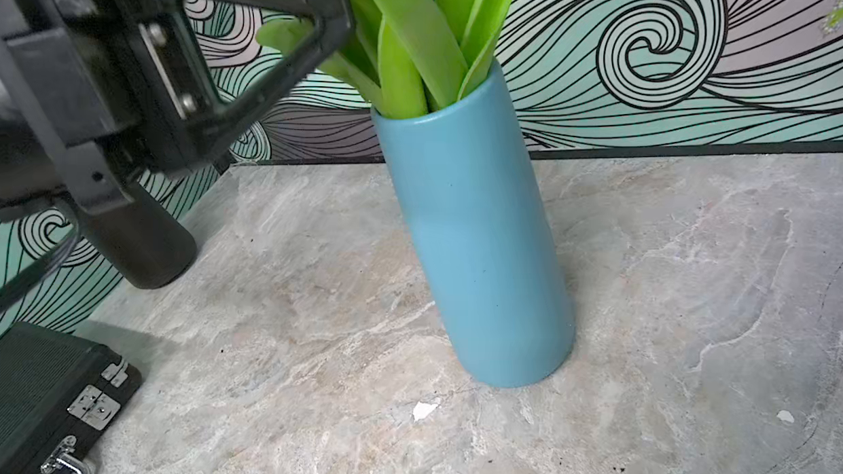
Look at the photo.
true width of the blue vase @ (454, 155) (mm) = 82
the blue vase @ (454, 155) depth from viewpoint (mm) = 232
